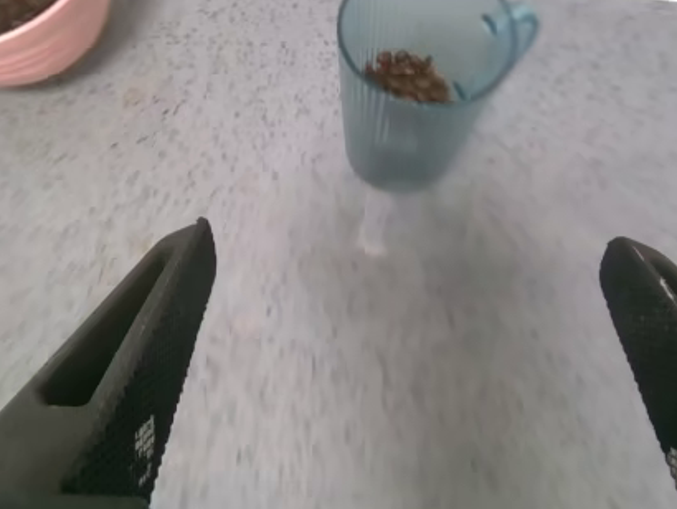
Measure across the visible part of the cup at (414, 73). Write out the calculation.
True size ≈ 8.2 cm
Edges: (339, 22), (476, 114)
Size in the image = √((476 − 339)² + (114 − 22)²) = 165 px
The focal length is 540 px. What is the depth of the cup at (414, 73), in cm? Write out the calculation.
Depth = focal length × true size / size in the image = 540 × 8.2 / 165 = 26.8 cm
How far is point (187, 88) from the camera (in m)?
0.35
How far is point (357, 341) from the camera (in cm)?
30.8
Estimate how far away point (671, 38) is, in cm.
38.5
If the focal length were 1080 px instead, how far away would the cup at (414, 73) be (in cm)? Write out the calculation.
Depth = focal length × true size / size in the image = 1080 × 8.2 / 165 = 53.7 cm
